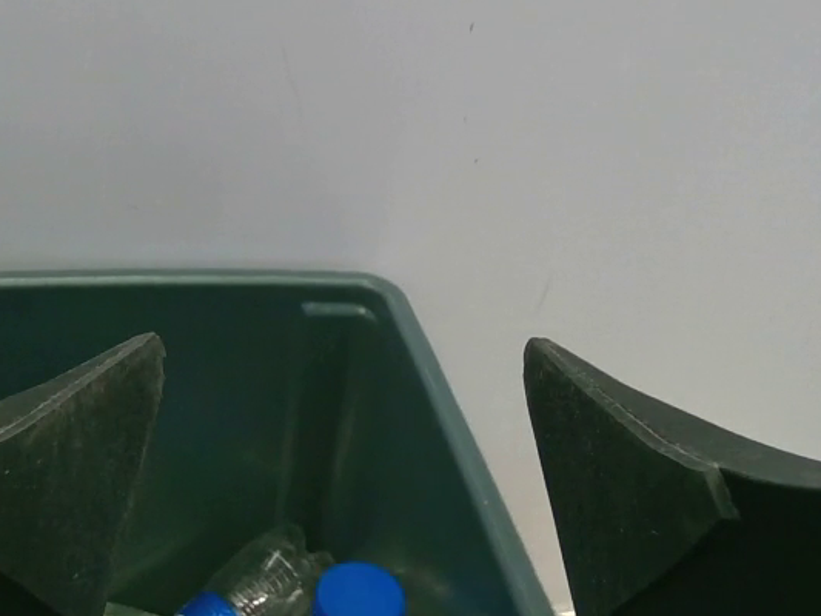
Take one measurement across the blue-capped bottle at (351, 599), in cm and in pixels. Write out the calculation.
Actual size: about 3.1 cm
Opposite edges: (314, 599), (404, 599)
Size in pixels = 404 - 314 = 90 px
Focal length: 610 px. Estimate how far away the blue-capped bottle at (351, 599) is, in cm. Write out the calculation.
Depth = focal length * actual size / size in pixels = 610 * 3.1 / 90 = 21.0 cm
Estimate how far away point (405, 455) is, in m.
0.254
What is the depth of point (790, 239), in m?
0.346
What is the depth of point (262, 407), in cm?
32.7
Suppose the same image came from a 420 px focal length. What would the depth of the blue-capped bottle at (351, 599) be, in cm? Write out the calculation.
Depth = focal length * actual size / size in pixels = 420 * 3.1 / 90 = 14.5 cm
